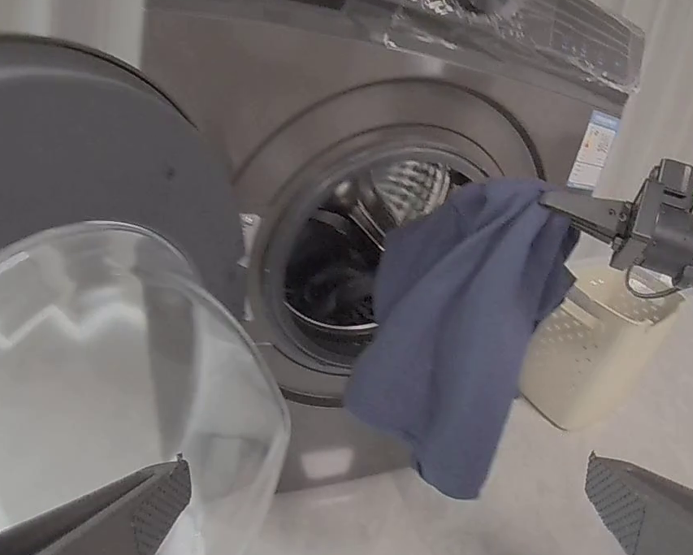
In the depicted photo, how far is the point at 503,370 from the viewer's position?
14.37 inches

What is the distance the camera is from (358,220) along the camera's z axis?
790 millimetres

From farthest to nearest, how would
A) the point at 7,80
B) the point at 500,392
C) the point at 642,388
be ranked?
the point at 642,388 > the point at 500,392 > the point at 7,80

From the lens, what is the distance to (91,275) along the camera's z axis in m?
0.194

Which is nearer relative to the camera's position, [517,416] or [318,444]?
[318,444]

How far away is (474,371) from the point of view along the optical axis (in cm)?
36.7

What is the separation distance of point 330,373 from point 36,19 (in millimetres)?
800

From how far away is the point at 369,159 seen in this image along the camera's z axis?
41.7cm

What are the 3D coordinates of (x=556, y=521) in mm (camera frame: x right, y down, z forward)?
(409, 494, 715)

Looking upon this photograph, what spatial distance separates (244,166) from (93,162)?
0.212m

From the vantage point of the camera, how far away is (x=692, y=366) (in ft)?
4.145

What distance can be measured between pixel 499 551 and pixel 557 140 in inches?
27.31

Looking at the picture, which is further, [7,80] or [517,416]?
[517,416]

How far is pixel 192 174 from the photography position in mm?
263

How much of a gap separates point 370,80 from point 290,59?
0.078m

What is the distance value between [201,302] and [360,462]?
564mm

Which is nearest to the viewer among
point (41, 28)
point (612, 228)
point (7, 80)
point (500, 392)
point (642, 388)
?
point (7, 80)

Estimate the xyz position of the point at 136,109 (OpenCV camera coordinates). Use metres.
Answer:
(-0.108, -0.084, 0.194)

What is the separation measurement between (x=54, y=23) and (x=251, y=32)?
593mm

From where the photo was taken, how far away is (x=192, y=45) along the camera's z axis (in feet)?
1.008

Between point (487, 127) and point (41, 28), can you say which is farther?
point (41, 28)

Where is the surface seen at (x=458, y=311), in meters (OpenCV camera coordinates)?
(0.101, 0.031, 0.372)

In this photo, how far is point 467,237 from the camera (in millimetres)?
363
